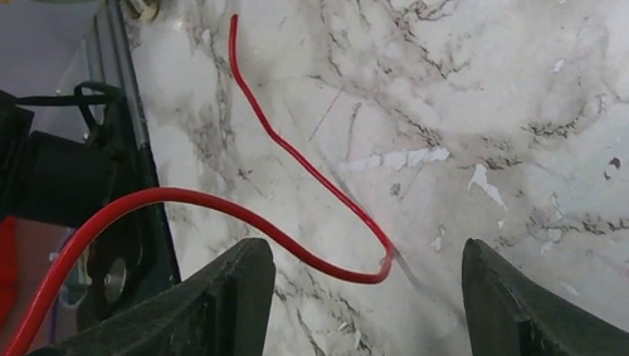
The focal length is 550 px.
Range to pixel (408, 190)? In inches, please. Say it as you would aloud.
eight inches

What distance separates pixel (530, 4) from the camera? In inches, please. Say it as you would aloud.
seven inches

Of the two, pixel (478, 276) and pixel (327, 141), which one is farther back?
pixel (327, 141)

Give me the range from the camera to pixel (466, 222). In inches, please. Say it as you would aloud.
seven inches

